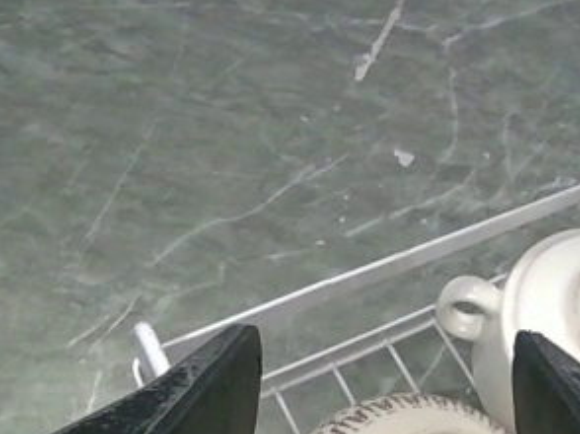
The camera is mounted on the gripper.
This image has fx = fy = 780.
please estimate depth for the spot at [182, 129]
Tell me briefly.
About 45.0 cm.
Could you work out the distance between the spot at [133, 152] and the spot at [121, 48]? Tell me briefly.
Approximately 8.2 cm.
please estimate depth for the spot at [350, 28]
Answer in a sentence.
I'd estimate 51.8 cm.
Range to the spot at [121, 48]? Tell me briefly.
48.2 cm from the camera.
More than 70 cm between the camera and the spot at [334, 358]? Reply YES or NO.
NO.
